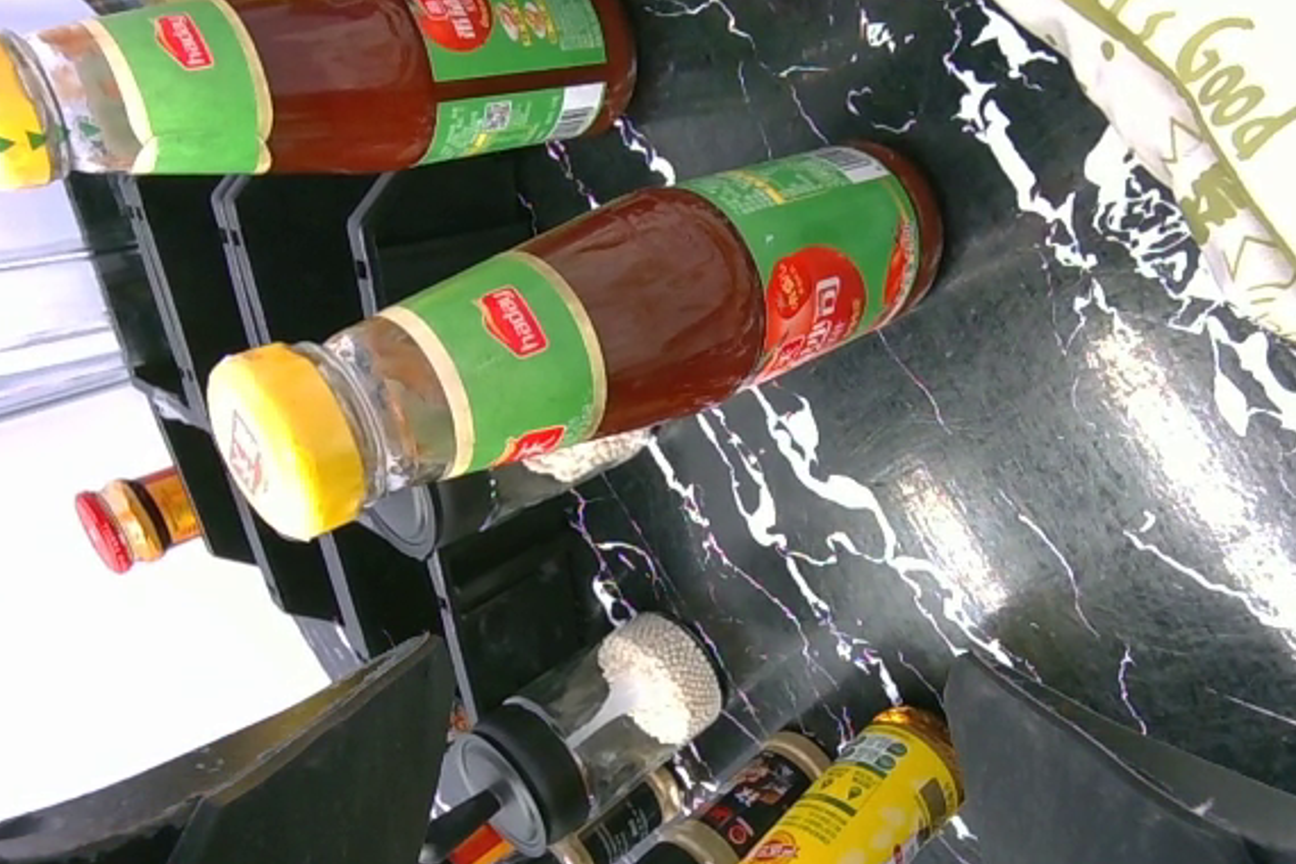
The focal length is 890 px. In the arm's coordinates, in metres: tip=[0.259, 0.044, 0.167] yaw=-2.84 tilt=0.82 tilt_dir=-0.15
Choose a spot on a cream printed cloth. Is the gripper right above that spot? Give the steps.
Cream printed cloth: at (1265, 101)
Spot straight below the gripper: (1084, 400)
Error right in the image ≈ 0.035 m
Error up in the image ≈ 0.079 m
Image right, in the arm's axes = (cos(yaw), sin(yaw)) = (cos(-2.84), sin(-2.84)) = (-0.955, -0.297)
Image up, in the arm's axes = (-sin(yaw), cos(yaw)) = (0.297, -0.955)
Move = error right · image right + error up · image up = 0.035 · (-0.955, -0.297) + 0.079 · (0.297, -0.955) = (-0.010, -0.086) m
New position = tip + move = (0.259, 0.044) + (-0.010, -0.086) = (0.249, -0.042) m
Length of the move = √((-0.010)² + (-0.086)²) = 0.087 m
Lined up (within 0.02 m)? 0.087 ≥ 0.02, so no
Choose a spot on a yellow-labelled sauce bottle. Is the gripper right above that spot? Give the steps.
Yellow-labelled sauce bottle: at (890, 790)
Spot straight below the gripper: (1084, 400)
Error right in the image ≈ -0.021 m
Error up in the image ≈ -0.134 m
Image right, in the arm's axes = (cos(yaw), sin(yaw)) = (cos(-2.84), sin(-2.84)) = (-0.955, -0.297)
Image up, in the arm's axes = (-sin(yaw), cos(yaw)) = (0.297, -0.955)
Move = error right · image right + error up · image up = -0.021 · (-0.955, -0.297) + (-0.134) · (0.297, -0.955) = (-0.020, 0.134) m
New position = tip + move = (0.259, 0.044) + (-0.020, 0.134) = (0.239, 0.178) m
Length of the move = √((-0.020)² + 0.134²) = 0.135 m
Lined up (within 0.02 m)? 0.135 ≥ 0.02, so no
